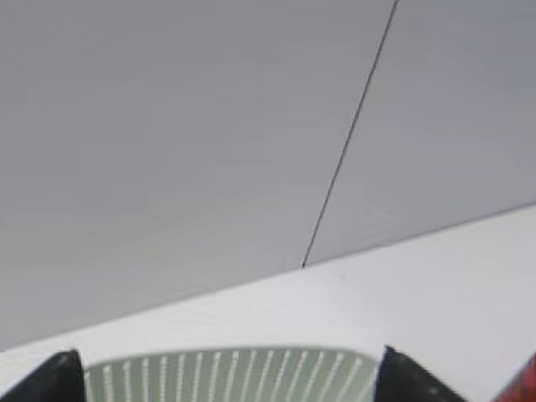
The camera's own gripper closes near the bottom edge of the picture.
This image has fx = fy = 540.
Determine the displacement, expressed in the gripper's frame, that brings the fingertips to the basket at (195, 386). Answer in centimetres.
Go 1.8 centimeters left, 15.5 centimeters down and 21.8 centimeters forward.
